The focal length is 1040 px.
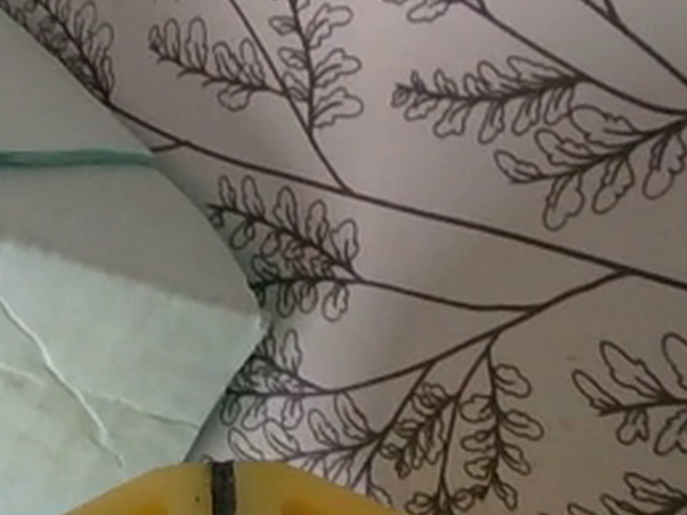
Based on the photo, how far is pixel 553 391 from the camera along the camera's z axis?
0.311 ft

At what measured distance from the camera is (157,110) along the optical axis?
0.374 feet

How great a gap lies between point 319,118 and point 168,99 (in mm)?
20

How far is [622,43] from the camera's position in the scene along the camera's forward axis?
87 mm

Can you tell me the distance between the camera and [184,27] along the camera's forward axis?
0.111m

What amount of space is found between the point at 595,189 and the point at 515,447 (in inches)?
0.95

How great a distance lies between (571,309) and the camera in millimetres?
93

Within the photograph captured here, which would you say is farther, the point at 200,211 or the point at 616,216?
the point at 200,211

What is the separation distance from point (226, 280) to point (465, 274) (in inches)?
0.90

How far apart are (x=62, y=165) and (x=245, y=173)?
20mm

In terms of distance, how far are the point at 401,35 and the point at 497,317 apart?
0.089 ft

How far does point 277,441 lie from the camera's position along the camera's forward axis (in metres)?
0.111

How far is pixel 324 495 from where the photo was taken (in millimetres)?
86

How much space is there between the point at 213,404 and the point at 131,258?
0.022 m

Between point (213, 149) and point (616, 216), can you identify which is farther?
point (213, 149)

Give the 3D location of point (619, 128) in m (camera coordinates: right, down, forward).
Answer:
(0.023, -0.011, 0.089)

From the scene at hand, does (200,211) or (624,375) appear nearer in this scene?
(624,375)

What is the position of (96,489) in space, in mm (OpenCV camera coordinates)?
(-24, 22, 102)

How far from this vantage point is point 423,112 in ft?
0.320

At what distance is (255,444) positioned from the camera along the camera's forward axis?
0.368ft

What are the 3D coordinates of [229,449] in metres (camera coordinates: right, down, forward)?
(-0.013, 0.020, 0.114)
